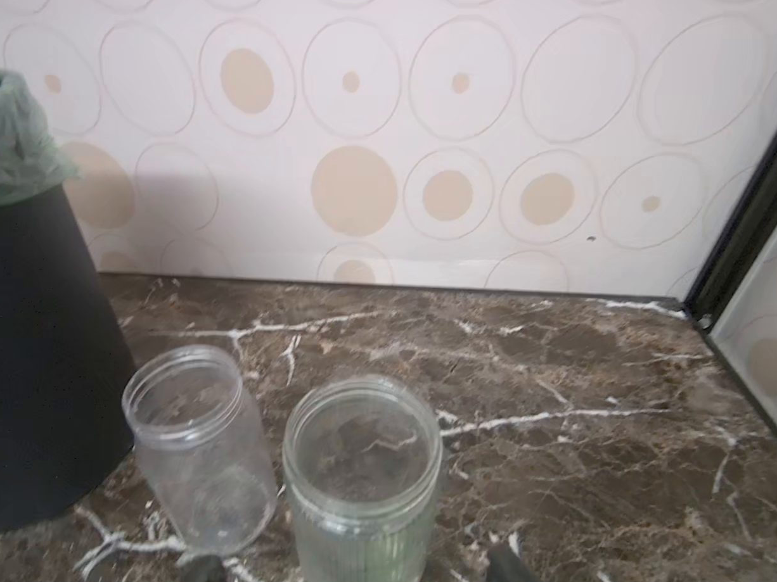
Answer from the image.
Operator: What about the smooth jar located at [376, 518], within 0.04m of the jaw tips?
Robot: no
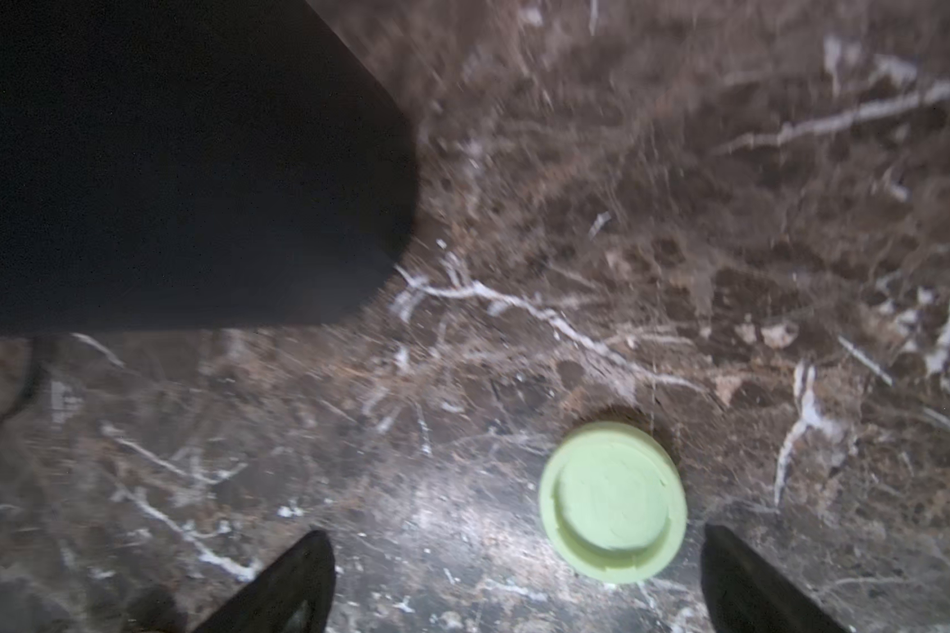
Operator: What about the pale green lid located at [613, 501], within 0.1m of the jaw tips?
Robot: no
